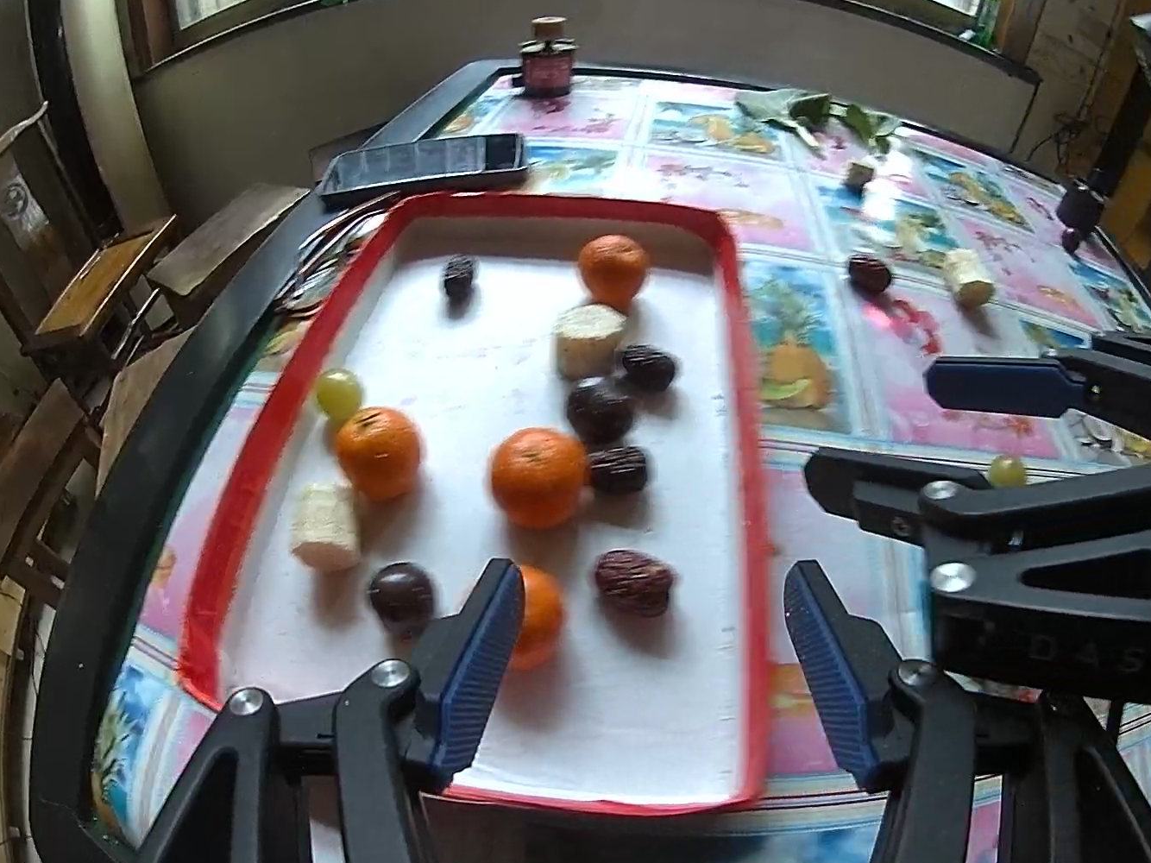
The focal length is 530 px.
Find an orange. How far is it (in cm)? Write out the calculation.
Pixel: (537, 464)
Edge pixels: (538, 427), (538, 528)
Apparent size = 528 - 427 = 101 px
Actual size: about 3.5 cm
Depth = focal length * actual size / apparent size = 530 * 3.5 / 101 = 18.4 cm
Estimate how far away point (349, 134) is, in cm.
109.5
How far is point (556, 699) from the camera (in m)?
0.16
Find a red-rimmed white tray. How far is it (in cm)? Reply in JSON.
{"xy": [648, 714], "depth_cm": 15.8}
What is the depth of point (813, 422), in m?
0.24
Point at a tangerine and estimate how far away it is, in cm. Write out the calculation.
Pixel: (614, 266)
Edge pixels: (579, 255), (644, 282)
Apparent size = sqrt((644 - 579)^2 + (282 - 255)^2) = 70 px
Actual size: about 3.5 cm
Depth = focal length * actual size / apparent size = 530 * 3.5 / 70 = 26.5 cm
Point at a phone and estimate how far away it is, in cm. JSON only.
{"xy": [470, 160], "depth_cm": 35.1}
